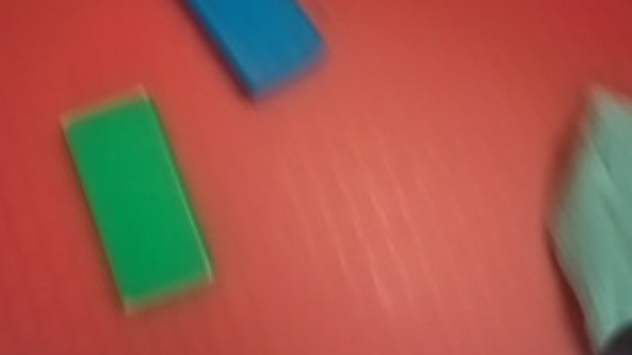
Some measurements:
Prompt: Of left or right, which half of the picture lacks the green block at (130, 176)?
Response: Right

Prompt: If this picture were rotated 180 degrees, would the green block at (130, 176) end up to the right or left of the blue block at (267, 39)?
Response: Right

